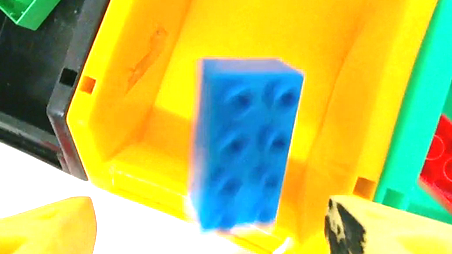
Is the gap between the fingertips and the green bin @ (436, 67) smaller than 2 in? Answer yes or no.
No

